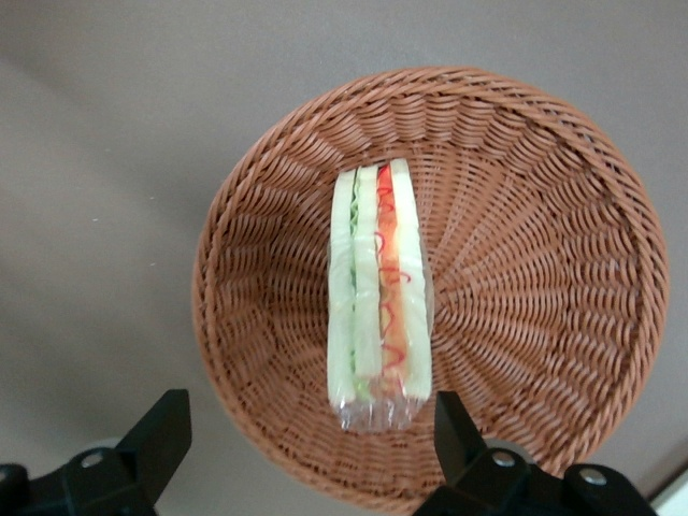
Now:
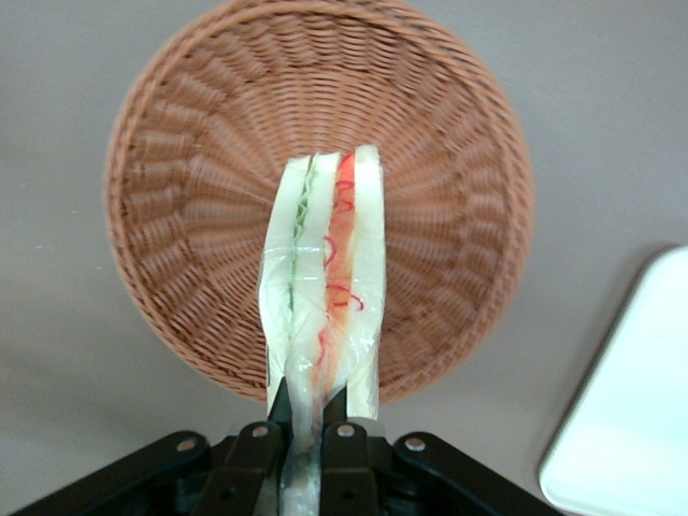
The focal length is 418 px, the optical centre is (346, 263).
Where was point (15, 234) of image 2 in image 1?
[75, 199]
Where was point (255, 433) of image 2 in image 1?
on the gripper
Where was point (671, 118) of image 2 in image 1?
out of view
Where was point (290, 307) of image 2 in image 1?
moved
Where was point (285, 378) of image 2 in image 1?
moved
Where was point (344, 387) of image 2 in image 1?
moved
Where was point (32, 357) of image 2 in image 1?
[35, 332]
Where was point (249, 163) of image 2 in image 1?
hidden
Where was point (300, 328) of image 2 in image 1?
moved
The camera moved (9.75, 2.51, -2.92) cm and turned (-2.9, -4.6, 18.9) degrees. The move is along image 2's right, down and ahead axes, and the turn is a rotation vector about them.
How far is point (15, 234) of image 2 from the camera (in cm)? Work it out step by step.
Match in image 1: (75, 199)
Lens distortion: small
With the camera's turn undone = (75, 199) rotated by (2.9, 4.6, -18.9) degrees = (110, 263)
Parallax in x = 110 - 15 = 95 px
Pixels from centre = 110 - 346 = -236 px
Depth = (focal length * move right - pixels from centre * move ahead) / parallax = (418 * 9.75 - (-236) * (-2.92)) / 95 = (4075.5 - 689.12) / 95 = 3386.38 / 95 = 35.6 cm
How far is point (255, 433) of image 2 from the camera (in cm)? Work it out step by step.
Match in image 1: it moves with the camera, so can't triangulate
Estimated depth ~ 11.5 cm
